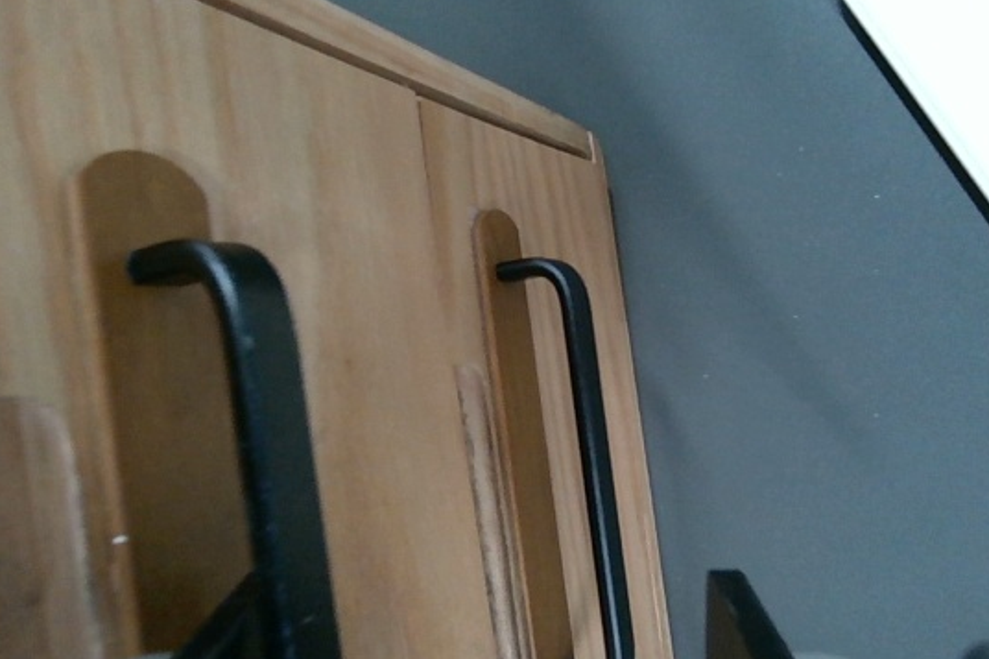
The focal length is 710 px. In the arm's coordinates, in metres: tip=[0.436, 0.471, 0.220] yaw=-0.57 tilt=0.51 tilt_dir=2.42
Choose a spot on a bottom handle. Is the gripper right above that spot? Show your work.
Bottom handle: pixel (593, 486)
Going straight down, the gripper lands at: (742, 416)
Error right in the picture ~ -0.025 m
Error up in the picture ~ -0.009 m
Picture right, in the arm's axes = (cos(yaw), sin(yaw)) = (cos(-0.57), sin(-0.57)) = (0.842, -0.540)
Picture up, in the arm's axes = (-sin(yaw), cos(yaw)) = (0.540, 0.842)
Move = error right * picture right + error up * picture up = -0.025 * (0.842, -0.540) + (-0.009) * (0.540, 0.842) = (-0.026, 0.006) m
Target = tip + move = (0.436, 0.471) + (-0.026, 0.006) = (0.410, 0.477) m
Distance to move = sqrt((-0.026)**2 + 0.006**2) = 0.027 m
Lined up (within 0.02 m)? 0.027 >= 0.02, so no
